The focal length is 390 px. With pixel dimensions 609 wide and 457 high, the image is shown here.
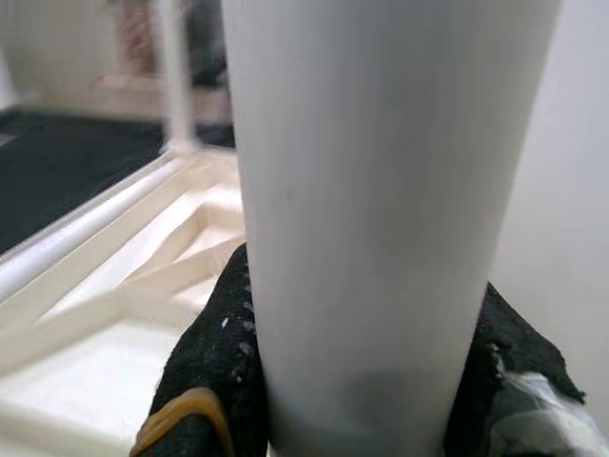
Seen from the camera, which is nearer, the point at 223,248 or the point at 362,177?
the point at 362,177

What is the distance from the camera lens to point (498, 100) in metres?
0.047

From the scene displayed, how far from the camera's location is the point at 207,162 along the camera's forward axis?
1.703 feet

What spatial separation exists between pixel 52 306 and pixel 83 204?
0.154m

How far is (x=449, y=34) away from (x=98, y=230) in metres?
0.410

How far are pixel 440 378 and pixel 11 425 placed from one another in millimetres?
279

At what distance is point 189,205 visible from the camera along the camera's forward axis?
434mm

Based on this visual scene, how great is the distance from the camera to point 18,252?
1.130ft

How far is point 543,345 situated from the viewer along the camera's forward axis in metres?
0.061

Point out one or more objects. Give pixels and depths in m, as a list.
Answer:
- leg [381,190]: 0.050 m

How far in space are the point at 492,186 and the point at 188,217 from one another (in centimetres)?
38.0

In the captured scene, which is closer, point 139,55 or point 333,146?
point 333,146

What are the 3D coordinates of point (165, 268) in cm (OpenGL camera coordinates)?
(-12.0, -3.7, -32.7)

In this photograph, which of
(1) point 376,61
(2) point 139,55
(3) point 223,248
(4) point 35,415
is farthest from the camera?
(2) point 139,55

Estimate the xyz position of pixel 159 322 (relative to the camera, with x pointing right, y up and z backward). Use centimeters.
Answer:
(-11.6, -7.6, -30.3)

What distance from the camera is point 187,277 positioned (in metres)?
0.329

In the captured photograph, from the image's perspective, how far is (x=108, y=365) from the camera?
10.64 inches

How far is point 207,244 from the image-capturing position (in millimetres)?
375
